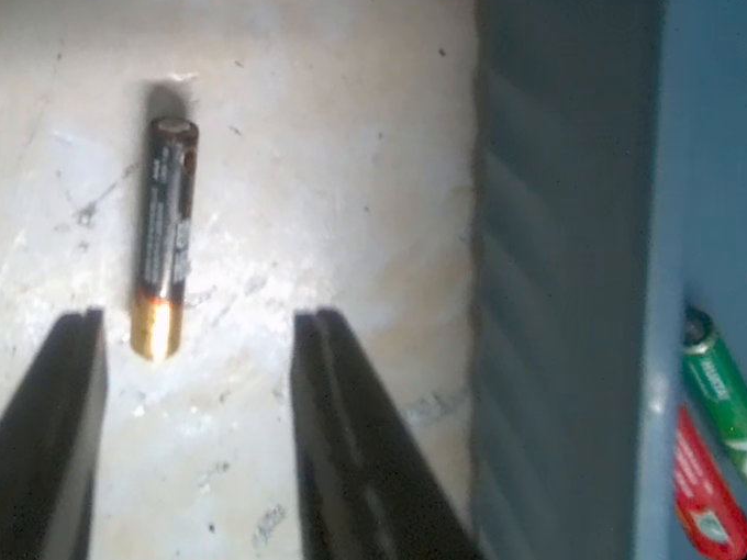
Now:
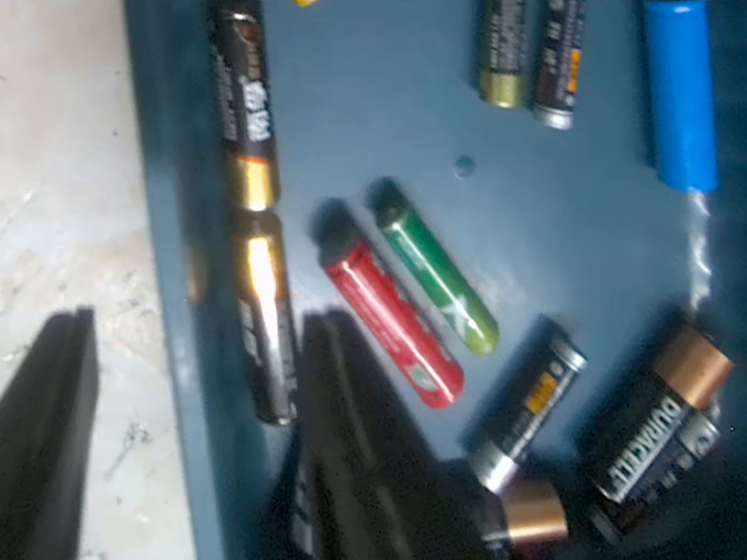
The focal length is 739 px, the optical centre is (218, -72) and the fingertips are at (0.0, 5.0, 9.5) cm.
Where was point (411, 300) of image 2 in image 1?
[699, 431]
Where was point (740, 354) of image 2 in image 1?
out of view
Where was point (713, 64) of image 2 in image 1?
out of view
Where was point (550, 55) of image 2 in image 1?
out of view
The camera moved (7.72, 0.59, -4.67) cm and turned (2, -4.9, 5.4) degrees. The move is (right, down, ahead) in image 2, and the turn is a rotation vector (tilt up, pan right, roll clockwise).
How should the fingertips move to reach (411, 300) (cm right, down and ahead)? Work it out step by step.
Same point in image 1: (699, 431)
Lens distortion: small
Without the rotation = (699, 431) rotated by (-2, 4.9, -5.4) degrees = (861, 450)
Parallax in x = 861 - 411 = 450 px
Pixels from centre = 861 - 218 = 643 px
Depth = (focal length * move right - pixels from centre * move ahead) / parallax = (739 * 7.72 - 643 * (-4.67)) / 450 = (5705.08 - (-3002.81)) / 450 = 8707.89 / 450 = 19.4 cm
Right of the camera ≈ 5.1 cm
Down from the camera ≈ 9.2 cm
From the fingertips = (right, down, depth) - fingertips = (5.1, 9.2, 19.4) - (0.0, 5.0, 9.5) = (5.1, 4.2, 9.9) cm
Between the fingers? no
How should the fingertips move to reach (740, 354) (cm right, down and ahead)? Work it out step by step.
Same point in image 1: out of view, so can't triangulate
Estimated depth ≈ 20.3 cm
Right of the camera ≈ 14.5 cm
Down from the camera ≈ 11.0 cm
From the fingertips = (right, down, depth) - fingertips = (14.5, 11.0, 20.3) - (0.0, 5.0, 9.5) = (14.5, 6.0, 10.8) cm
Between the fingers? no
